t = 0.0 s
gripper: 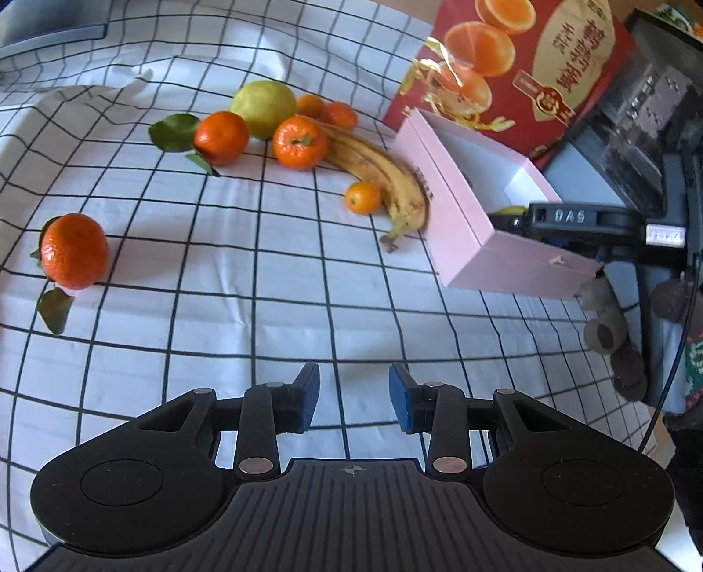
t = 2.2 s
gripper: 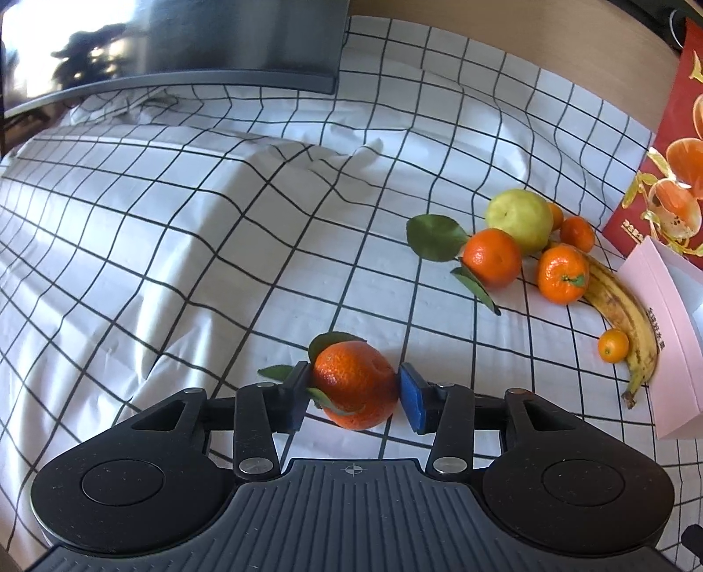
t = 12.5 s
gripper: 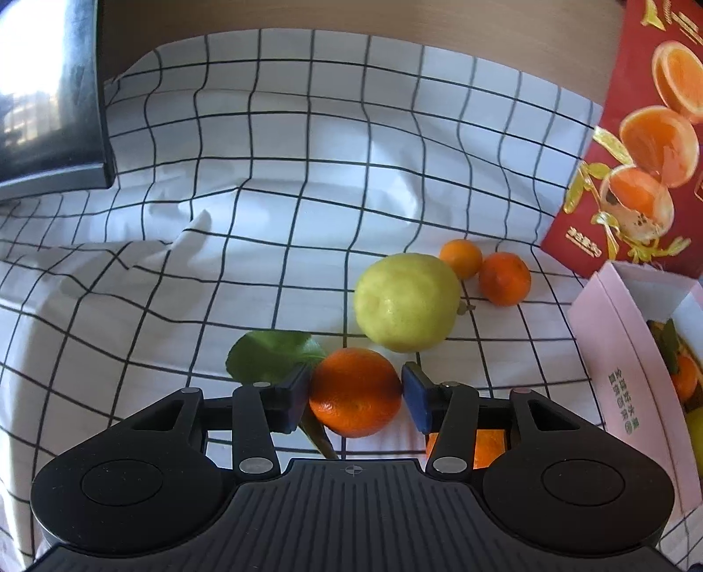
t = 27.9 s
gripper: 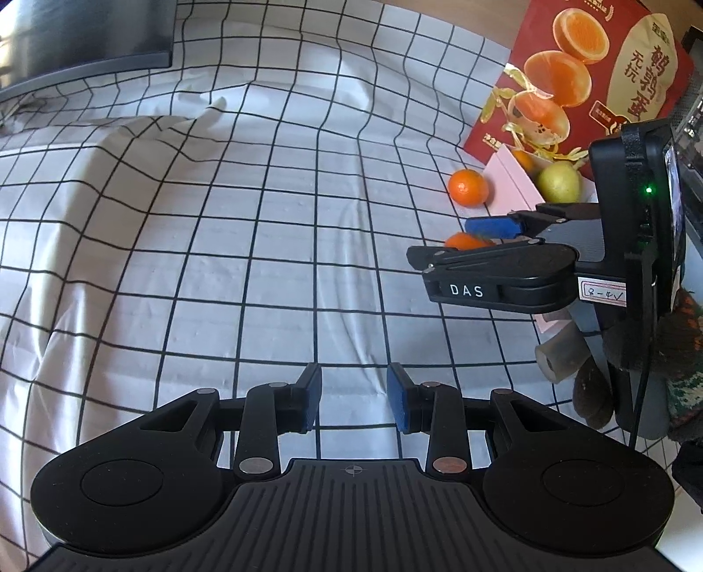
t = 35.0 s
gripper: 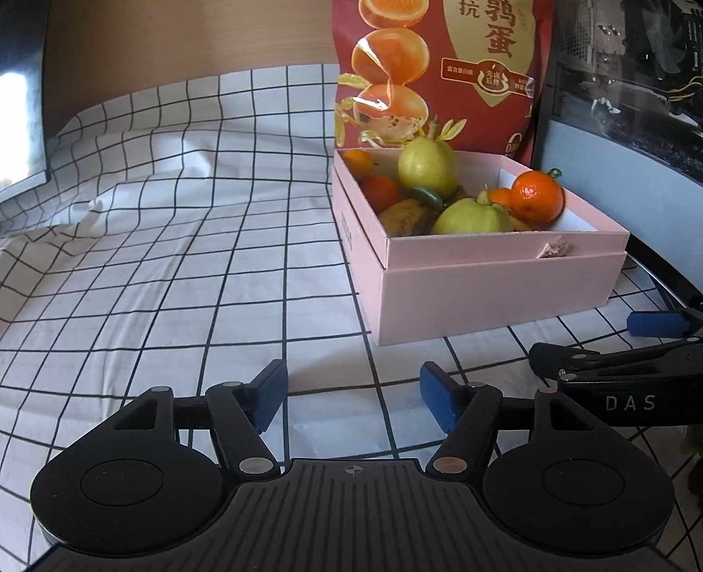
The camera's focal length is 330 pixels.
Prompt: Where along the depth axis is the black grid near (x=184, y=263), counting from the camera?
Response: I'd say 25.4 centimetres.

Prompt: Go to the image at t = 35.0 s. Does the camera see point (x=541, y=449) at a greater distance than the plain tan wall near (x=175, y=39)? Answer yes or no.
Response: No

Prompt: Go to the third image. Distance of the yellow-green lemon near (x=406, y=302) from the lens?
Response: Estimated at 17.0 centimetres.

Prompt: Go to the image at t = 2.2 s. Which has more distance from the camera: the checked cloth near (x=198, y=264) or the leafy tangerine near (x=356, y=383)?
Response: That's the checked cloth.

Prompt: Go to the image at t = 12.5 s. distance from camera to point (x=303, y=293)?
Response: It's about 23.0 centimetres away.

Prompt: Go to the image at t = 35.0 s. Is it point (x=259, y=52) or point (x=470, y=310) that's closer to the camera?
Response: Point (x=470, y=310) is the nearer one.

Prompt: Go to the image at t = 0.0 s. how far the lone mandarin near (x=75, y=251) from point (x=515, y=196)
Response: roughly 48.6 centimetres

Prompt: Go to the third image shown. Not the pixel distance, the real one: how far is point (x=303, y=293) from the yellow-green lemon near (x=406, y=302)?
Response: My estimate is 8.7 centimetres.

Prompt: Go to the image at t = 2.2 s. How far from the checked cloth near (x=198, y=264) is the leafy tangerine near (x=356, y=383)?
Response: It's about 13.3 centimetres.

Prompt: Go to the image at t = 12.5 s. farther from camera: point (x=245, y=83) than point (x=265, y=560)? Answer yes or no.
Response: Yes

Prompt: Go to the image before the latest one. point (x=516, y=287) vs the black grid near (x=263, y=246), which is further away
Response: That's the black grid near (x=263, y=246).

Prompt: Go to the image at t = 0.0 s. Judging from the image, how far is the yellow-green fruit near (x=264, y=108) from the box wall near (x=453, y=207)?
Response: Best guess: 18.6 centimetres.

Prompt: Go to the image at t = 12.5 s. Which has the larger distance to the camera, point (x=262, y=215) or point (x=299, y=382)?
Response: Point (x=262, y=215) is further away.

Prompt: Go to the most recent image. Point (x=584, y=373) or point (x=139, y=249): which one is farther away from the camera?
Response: Point (x=139, y=249) lies farther out.

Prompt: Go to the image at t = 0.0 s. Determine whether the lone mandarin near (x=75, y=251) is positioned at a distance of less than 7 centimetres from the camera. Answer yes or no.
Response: No

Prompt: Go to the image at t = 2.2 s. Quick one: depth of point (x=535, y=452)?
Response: 5.8 centimetres, roughly.

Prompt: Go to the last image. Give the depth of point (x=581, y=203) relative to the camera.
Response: Around 22.4 centimetres.

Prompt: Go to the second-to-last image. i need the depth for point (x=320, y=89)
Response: 31.8 centimetres or so.

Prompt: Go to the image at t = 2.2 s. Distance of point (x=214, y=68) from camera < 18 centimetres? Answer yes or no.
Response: No

